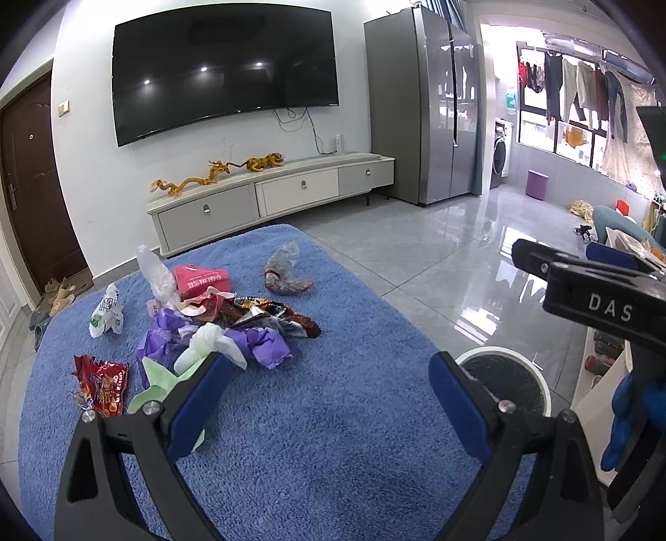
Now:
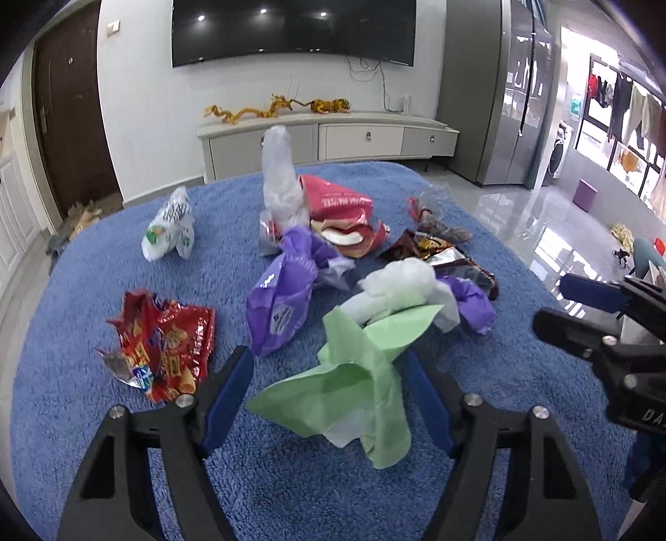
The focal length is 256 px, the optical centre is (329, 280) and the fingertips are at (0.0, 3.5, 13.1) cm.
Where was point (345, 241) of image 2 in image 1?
[196, 312]
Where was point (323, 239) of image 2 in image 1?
[180, 314]
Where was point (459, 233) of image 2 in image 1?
[296, 285]
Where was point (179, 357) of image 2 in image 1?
[109, 392]
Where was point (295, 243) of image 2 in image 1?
[158, 321]
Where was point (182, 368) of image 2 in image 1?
[110, 398]
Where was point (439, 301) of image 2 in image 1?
[220, 349]
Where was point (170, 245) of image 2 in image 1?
[106, 326]
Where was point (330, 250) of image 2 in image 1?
[181, 322]
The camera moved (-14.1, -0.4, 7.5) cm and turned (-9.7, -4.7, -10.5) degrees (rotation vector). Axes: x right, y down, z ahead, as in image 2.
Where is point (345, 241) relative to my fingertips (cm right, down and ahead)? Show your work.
In image 1: (196, 312)
Lens distortion: too large to triangulate
Depth by eye ≈ 19.3 cm
Right of the camera = (x − centre x) × depth / focal length = (345 − 329) × 19.3 / 256 = 1.2 cm
Down from the camera = (y − centre y) × depth / focal length = (241 − 280) × 19.3 / 256 = -2.9 cm
From the fingertips = (right, down, depth) − fingertips = (1.2, -2.9, 19.3) − (0.0, 3.5, 13.1) = (1.2, -6.4, 6.2) cm
Between the fingers? no
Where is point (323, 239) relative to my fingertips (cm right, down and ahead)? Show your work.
In image 1: (180, 314)
Lens distortion: too large to triangulate
Depth by eye ≈ 18.8 cm
Right of the camera = (x − centre x) × depth / focal length = (323 − 329) × 18.8 / 256 = -0.4 cm
Down from the camera = (y − centre y) × depth / focal length = (239 − 280) × 18.8 / 256 = -3.0 cm
From the fingertips = (right, down, depth) − fingertips = (-0.4, -3.0, 18.8) − (0.0, 3.5, 13.1) = (-0.4, -6.5, 5.7) cm
Between the fingers? no
